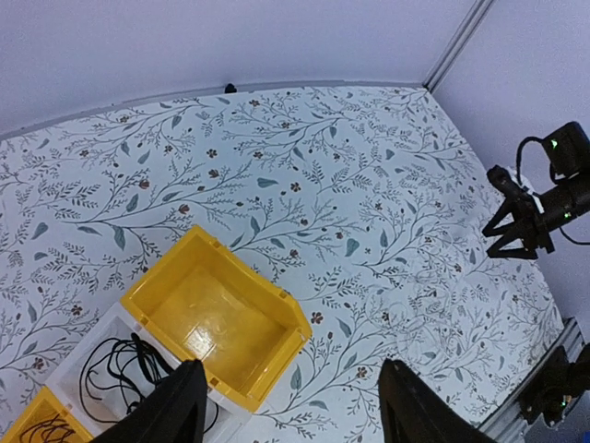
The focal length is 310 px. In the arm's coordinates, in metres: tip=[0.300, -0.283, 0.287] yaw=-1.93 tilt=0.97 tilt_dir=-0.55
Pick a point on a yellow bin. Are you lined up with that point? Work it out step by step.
Yellow bin: at (201, 302)
Spot straight below the gripper: (228, 373)
Error right in the image ≈ -0.037 m
Error up in the image ≈ 0.085 m
Image right, in the arm's axes = (cos(yaw), sin(yaw)) = (cos(-1.93), sin(-1.93)) = (-0.352, -0.936)
Image up, in the arm's axes = (-sin(yaw), cos(yaw)) = (0.936, -0.352)
Move = error right × image right + error up × image up = -0.037 × (-0.352, -0.936) + 0.085 × (0.936, -0.352) = (0.093, 0.005) m
New position = tip + move = (0.300, -0.283) + (0.093, 0.005) = (0.393, -0.278) m
Distance to move = √(0.093² + 0.005²) = 0.093 m
Lined up (within 0.02 m)? 0.093 ≥ 0.02, so no
